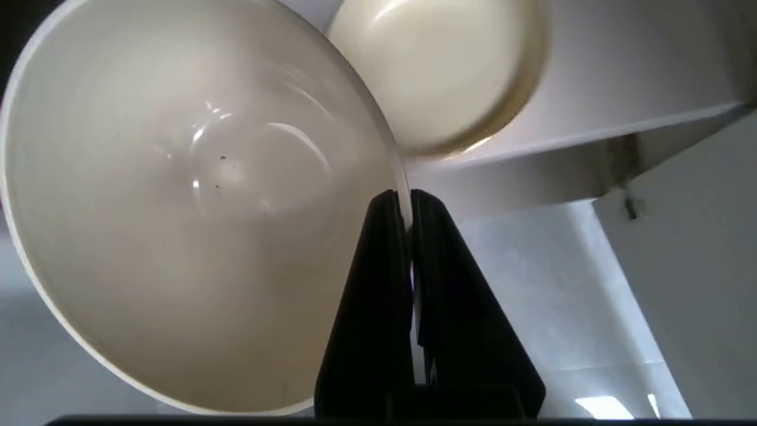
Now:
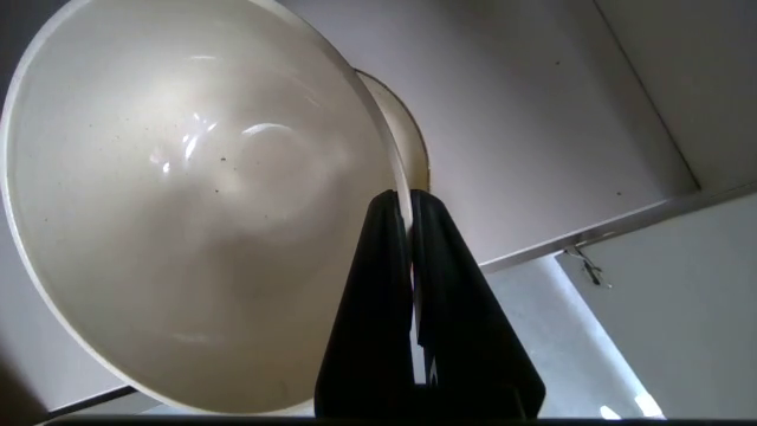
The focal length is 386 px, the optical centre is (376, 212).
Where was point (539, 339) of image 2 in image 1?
[556, 283]
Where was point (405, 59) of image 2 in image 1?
out of view
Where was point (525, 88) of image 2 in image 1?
out of view
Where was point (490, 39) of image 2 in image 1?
out of view
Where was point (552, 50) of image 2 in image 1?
out of view
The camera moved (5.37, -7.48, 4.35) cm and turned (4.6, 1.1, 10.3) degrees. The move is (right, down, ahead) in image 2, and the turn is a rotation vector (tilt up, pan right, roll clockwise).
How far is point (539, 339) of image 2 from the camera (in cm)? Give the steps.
In image 1: (556, 283)
Lens distortion: small
With the camera's turn undone = (556, 283) rotated by (-4.6, -1.1, -10.3) degrees = (562, 281)
Disparity in y = 281 − 339 = -58 px
Pixels from centre = 281 − 212 = 69 px
Depth = (focal length × move down − pixels from centre × move ahead) / disparity = (386 × (-7.48) − 69 × 4.35) / (-58) = (-2887.28 − 300.15) / (-58) = -3187.43 / (-58) = 55.0 cm
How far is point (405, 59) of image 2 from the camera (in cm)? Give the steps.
In image 1: out of view, so can't triangulate
Estimated depth ≈ 24.0 cm
